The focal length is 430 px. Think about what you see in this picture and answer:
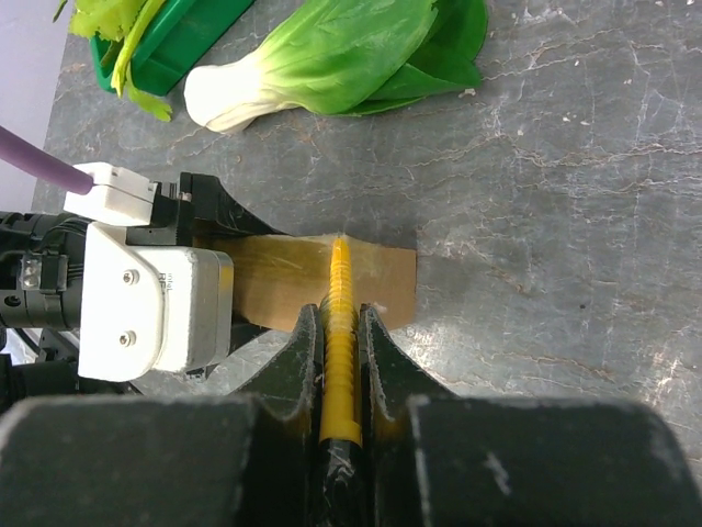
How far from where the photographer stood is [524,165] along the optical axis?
0.26 metres

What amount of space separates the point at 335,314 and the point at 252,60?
25.3 cm

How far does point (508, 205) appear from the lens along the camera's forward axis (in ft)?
0.87

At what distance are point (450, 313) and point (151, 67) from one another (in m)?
0.36

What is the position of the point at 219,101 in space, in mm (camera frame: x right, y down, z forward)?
(-102, -128, 335)

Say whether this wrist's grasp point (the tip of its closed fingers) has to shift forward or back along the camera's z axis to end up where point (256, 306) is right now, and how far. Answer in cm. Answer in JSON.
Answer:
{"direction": "forward", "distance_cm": 9.0}

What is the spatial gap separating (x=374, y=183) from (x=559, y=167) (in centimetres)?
12.4

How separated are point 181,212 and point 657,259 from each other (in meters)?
0.23

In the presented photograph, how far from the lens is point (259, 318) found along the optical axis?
0.24 meters

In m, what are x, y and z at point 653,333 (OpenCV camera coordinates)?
(0.159, 0.036, 0.222)

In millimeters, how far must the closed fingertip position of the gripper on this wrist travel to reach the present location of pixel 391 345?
44

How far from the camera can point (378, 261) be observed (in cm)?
25.0

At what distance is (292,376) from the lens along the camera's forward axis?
0.09 metres

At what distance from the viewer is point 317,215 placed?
13.45 inches

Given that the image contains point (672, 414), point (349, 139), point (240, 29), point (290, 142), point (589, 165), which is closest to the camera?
point (672, 414)

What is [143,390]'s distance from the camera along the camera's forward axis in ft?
1.48

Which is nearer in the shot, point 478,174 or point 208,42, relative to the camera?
point 478,174

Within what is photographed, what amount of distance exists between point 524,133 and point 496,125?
0.02 m

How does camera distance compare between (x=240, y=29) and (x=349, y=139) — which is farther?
(x=240, y=29)

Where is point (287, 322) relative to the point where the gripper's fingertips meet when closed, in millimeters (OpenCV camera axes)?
(-31, 13, 84)

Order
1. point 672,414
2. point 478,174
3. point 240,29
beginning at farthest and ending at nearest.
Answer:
point 240,29
point 478,174
point 672,414

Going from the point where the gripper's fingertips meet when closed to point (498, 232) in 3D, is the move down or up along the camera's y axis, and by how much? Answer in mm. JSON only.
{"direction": "up", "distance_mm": 38}

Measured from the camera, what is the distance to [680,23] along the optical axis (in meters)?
0.22

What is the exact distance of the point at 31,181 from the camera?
63.7 cm

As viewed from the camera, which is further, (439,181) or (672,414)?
(439,181)

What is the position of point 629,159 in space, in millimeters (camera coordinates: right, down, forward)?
(153, -57, 232)

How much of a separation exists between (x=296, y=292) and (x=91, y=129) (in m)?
0.47
